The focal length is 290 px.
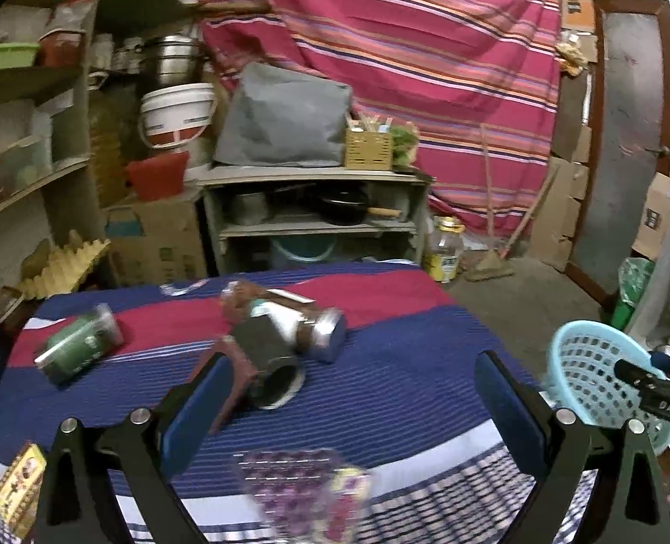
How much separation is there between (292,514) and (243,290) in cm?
24.5

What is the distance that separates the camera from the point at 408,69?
1044 millimetres

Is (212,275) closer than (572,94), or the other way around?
(212,275)

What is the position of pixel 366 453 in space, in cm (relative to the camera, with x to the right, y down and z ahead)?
(2.5, 15.4, 21.5)

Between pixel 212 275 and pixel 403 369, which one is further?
pixel 212 275

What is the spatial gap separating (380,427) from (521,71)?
1756 mm

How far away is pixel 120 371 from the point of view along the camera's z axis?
268 mm

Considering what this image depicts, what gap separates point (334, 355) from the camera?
307 millimetres

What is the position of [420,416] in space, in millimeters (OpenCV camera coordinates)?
(79, 135, 244)

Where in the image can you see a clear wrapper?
(304, 499)

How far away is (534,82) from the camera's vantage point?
1086 millimetres

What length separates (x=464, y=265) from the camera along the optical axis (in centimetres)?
144.9

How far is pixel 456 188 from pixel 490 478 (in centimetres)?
142.6

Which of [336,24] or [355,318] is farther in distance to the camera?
[336,24]

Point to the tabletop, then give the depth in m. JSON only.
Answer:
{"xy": [400, 351], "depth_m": 0.314}

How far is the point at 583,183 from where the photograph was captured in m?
1.212

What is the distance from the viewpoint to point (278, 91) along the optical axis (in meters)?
0.824

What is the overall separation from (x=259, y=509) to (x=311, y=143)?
0.944 metres

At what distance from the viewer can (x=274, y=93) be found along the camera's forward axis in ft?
2.703
